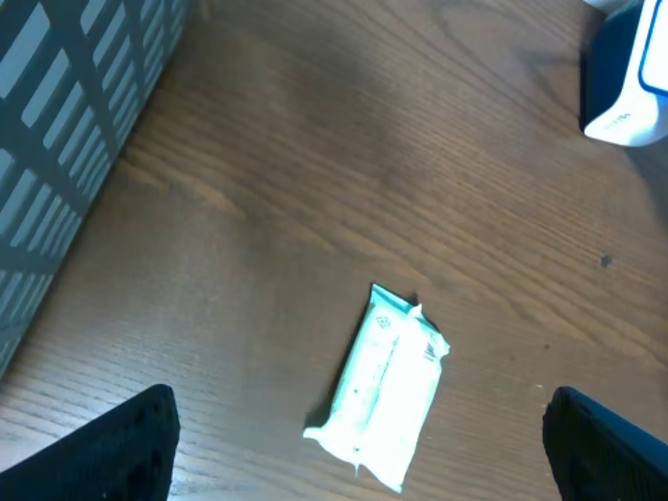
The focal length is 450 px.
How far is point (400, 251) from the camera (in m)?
0.378
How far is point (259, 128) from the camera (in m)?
0.352
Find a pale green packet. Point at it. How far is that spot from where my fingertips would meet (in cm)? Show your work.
Where the fingertips would meet: at (353, 411), depth ≈ 9.5 cm
Pale green packet: at (369, 433), depth ≈ 32.5 cm
Forward = object depth − fingertip depth = 32.5 − 9.5 = 23.0 cm
Right of the fingertips ≈ 0.9 cm
Down from the fingertips ≈ 9.7 cm
Total distance = √(forward² + right² + down²) = √(23.0² + 0.9² + 9.7²) = 25.0 cm
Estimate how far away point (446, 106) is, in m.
0.410
